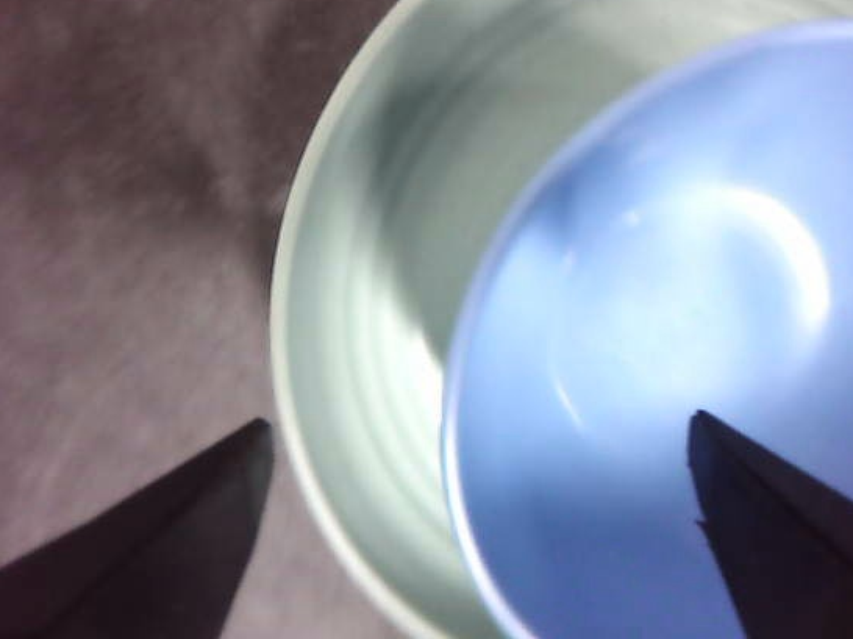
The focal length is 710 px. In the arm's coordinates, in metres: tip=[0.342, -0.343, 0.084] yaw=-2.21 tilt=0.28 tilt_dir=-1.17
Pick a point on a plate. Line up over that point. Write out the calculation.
Plate: at (386, 202)
Going straight down, the gripper lands at: (479, 413)
Error right in the picture ~ -0.016 m
Error up in the picture ~ 0.040 m
Picture right, in the arm's axes = (cos(yaw), sin(yaw)) = (cos(-2.21), sin(-2.21)) = (-0.597, -0.803)
Picture up, in the arm's axes = (-sin(yaw), cos(yaw)) = (0.803, -0.597)
Move = error right * picture right + error up * picture up = -0.016 * (-0.597, -0.803) + 0.040 * (0.803, -0.597) = (0.042, -0.011) m
Target = tip + move = (0.342, -0.343) + (0.042, -0.011) = (0.384, -0.354) m
Distance to move = sqrt(0.042**2 + (-0.011)**2) = 0.043 m
Lined up before moving (within 0.02 m)? 0.043 >= 0.02, so no
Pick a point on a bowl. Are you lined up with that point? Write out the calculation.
Bowl: at (706, 313)
Going straight down, the gripper lands at: (479, 413)
Error right in the picture ~ 0.064 m
Error up in the picture ~ 0.011 m
Picture right, in the arm's axes = (cos(yaw), sin(yaw)) = (cos(-2.21), sin(-2.21)) = (-0.597, -0.803)
Picture up, in the arm's axes = (-sin(yaw), cos(yaw)) = (0.803, -0.597)
Move = error right * picture right + error up * picture up = 0.064 * (-0.597, -0.803) + 0.011 * (0.803, -0.597) = (-0.029, -0.058) m
Target = tip + move = (0.342, -0.343) + (-0.029, -0.058) = (0.313, -0.401) m
Distance to move = sqrt((-0.029)**2 + (-0.058)**2) = 0.065 m
Lined up (within 0.02 m)? 0.065 >= 0.02, so no
